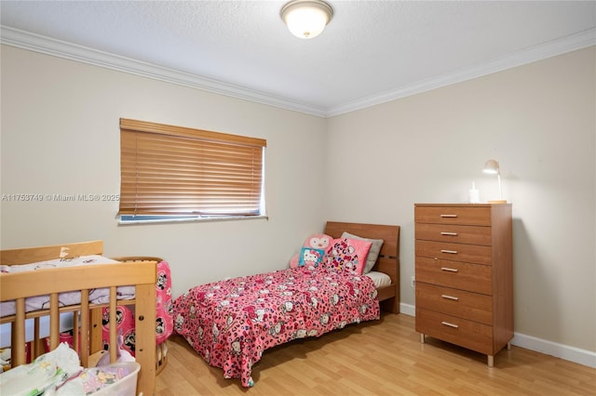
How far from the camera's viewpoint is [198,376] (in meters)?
2.32

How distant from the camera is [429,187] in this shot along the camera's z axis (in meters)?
3.39

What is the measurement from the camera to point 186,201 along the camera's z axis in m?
3.24

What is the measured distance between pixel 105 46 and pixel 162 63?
1.49ft

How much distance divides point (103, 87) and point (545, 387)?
397 centimetres

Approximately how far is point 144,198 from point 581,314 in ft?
12.1

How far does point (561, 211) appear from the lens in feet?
8.46

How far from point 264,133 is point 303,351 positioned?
92.6 inches

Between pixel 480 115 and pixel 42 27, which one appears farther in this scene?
pixel 480 115

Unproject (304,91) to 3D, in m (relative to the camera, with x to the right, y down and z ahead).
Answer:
(0.07, -1.20, 3.70)

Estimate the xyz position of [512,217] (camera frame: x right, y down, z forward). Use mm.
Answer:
(1850, 164, 2836)

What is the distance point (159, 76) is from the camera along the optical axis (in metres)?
3.04

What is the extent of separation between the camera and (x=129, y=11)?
213cm

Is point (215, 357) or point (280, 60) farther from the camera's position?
point (280, 60)

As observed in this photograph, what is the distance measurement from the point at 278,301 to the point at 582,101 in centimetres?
278

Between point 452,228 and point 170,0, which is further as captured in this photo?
point 452,228

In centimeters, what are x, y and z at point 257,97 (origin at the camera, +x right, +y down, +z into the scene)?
(-46, -114, 372)

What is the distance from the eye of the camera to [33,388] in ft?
3.84

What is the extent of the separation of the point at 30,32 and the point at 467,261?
3667mm

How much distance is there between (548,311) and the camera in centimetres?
264

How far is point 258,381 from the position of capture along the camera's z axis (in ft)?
7.41

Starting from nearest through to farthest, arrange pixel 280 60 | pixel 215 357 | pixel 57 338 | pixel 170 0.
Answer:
pixel 57 338 < pixel 170 0 < pixel 215 357 < pixel 280 60

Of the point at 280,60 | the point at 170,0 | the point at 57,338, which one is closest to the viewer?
the point at 57,338
